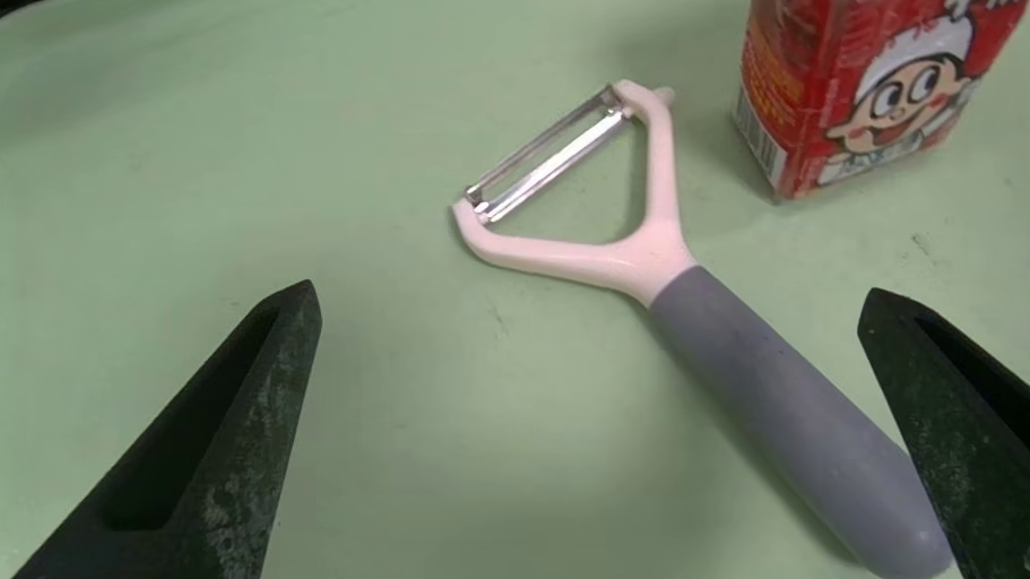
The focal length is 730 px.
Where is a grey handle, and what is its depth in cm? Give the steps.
Position in the image: (828, 449)
Edges: (669, 284), (942, 570)
Size in pixels = √((942 − 669)² + (570 − 284)²) = 395 px
Actual size ≈ 8.5 cm
Depth = focal length × actual size / size in pixels = 730 × 8.5 / 395 = 15.7 cm
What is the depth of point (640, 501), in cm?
17.8
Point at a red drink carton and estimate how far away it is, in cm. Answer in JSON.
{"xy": [888, 5], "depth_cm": 13.7}
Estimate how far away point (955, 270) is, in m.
0.185
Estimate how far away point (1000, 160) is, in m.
0.192
